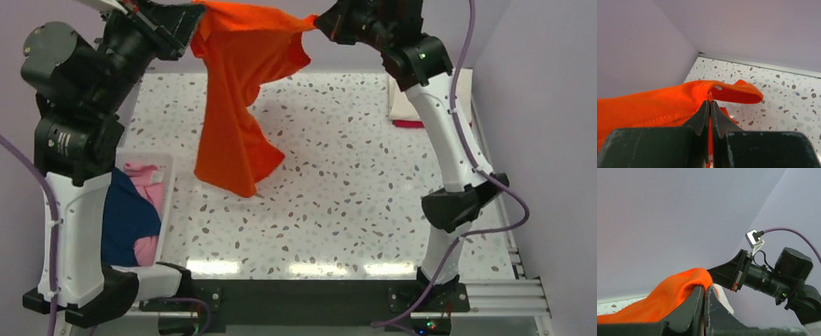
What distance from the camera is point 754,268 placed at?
1.283 ft

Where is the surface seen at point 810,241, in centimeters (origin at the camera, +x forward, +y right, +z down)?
(73.9, 44.2, -4.8)

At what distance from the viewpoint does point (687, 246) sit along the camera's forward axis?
0.83 meters

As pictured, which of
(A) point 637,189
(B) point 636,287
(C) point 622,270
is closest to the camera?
(A) point 637,189

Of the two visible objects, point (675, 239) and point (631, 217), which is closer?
point (631, 217)

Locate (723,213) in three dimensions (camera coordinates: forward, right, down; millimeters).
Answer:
(806, 65, -179)

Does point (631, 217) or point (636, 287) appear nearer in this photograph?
point (631, 217)

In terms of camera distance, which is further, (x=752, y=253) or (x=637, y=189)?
(x=637, y=189)

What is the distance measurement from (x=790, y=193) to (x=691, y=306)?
0.88m

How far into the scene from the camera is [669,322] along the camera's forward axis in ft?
0.23

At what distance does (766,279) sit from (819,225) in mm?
504

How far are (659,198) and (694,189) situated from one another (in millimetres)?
133

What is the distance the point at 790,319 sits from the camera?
818mm

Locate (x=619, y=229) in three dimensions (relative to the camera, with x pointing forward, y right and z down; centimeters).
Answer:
(59.5, -30.0, -7.5)

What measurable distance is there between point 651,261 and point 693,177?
0.39 metres

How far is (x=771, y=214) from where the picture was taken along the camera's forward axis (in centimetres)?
88.8

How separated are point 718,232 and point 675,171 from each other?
1.257 ft

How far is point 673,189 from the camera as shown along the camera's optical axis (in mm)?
607

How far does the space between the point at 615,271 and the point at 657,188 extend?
1.224ft

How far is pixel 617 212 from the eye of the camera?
1.823ft

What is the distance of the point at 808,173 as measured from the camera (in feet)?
2.50

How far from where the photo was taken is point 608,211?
541 millimetres

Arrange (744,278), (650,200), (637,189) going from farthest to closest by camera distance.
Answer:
1. (650,200)
2. (637,189)
3. (744,278)
